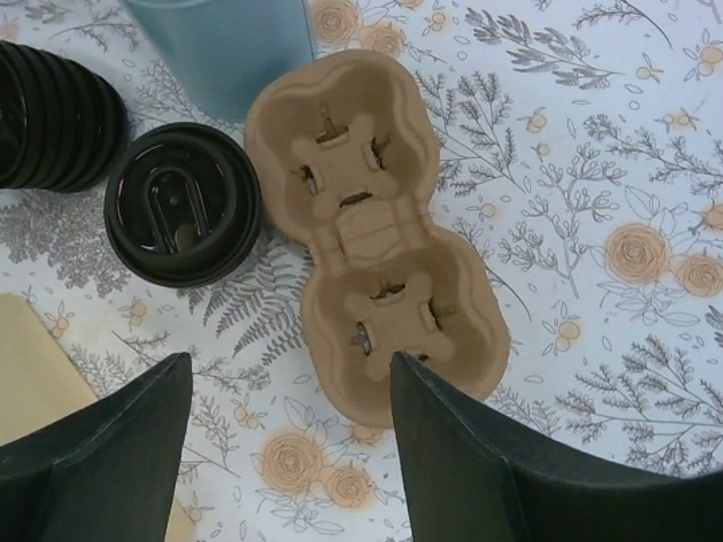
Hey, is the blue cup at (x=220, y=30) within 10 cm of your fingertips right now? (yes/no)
no
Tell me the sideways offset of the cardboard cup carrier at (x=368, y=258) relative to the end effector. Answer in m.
right by 0.042
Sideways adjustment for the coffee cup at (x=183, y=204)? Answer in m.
left by 0.057
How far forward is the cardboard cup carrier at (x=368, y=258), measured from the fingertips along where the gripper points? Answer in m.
0.127
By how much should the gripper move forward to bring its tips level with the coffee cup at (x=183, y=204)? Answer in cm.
13.2
